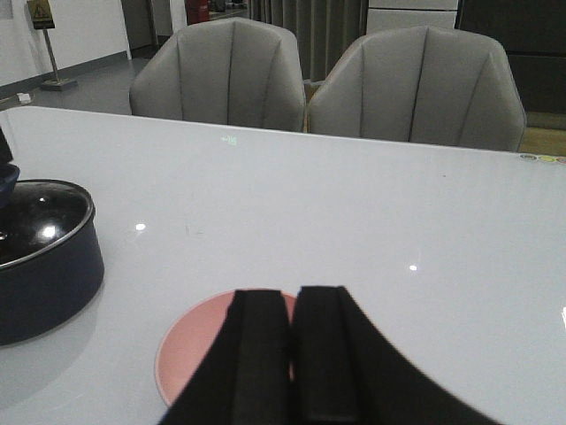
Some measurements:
<question>Compute the depth of pixel (410, 31) in camera coordinates. Give it in m. A rough figure will do. Answer in a sentence.</question>
<answer>The depth is 1.07 metres.</answer>
<question>Which is farther from the spot the photo was taken from, pixel (413, 271) or pixel (26, 143)? Answer in a sentence.</question>
<answer>Pixel (26, 143) is the more distant one.</answer>
<question>What's the camera's distance to pixel (269, 122)? Give it in m. A rough figure will do. Answer in a sentence.</question>
<answer>That's 1.14 metres.</answer>
<question>What depth would a depth sensor at the camera report for pixel (112, 329)? Give it in m. A rough figure will do. Answer in a sentence.</question>
<answer>Pixel (112, 329) sits about 0.42 metres away.</answer>
